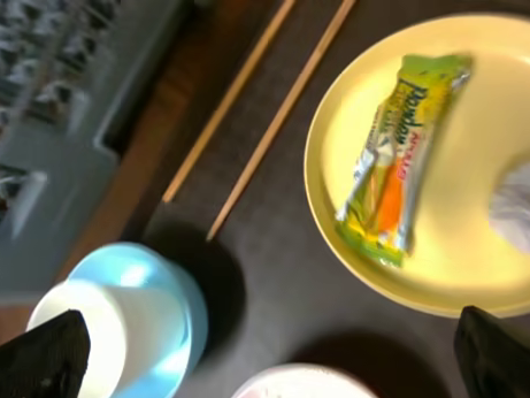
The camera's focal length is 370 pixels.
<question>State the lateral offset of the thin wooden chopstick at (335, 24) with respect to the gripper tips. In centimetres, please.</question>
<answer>right 5.2 centimetres</answer>
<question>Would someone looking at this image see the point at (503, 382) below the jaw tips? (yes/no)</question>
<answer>yes</answer>
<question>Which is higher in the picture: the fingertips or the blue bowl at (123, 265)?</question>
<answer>the blue bowl at (123, 265)</answer>
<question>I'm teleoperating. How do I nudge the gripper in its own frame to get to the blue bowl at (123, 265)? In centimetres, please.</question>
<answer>left 10.5 centimetres, down 8.2 centimetres, forward 15.8 centimetres</answer>
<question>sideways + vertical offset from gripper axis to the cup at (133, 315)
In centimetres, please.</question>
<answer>left 7.9 centimetres, down 8.1 centimetres</answer>
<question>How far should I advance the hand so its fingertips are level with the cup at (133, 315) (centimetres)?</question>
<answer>10.2 centimetres</answer>
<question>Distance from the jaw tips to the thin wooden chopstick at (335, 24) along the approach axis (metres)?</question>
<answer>0.240 metres</answer>
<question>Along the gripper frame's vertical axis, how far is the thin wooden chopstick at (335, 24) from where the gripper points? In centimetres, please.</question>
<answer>up 7.9 centimetres</answer>
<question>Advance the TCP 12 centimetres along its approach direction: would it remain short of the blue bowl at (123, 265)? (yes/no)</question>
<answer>yes</answer>
